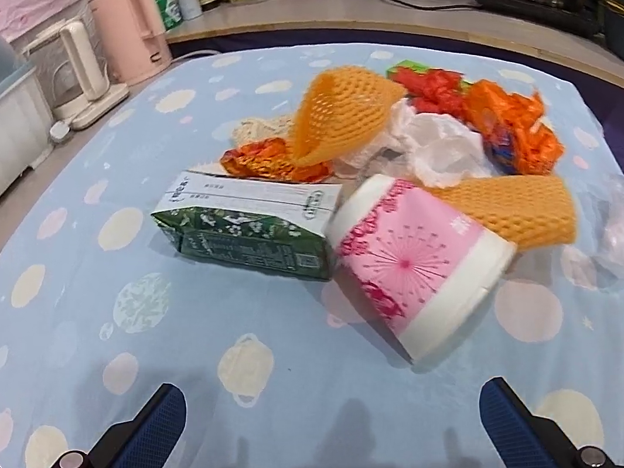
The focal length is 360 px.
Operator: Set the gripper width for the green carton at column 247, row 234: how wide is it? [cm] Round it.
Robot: about 6 cm
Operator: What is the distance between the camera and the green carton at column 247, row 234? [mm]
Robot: about 210 mm
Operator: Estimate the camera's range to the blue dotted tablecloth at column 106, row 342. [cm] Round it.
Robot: about 22 cm
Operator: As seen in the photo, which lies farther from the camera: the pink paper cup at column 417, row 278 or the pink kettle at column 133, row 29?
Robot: the pink kettle
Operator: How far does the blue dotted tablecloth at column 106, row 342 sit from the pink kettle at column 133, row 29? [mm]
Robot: about 691 mm
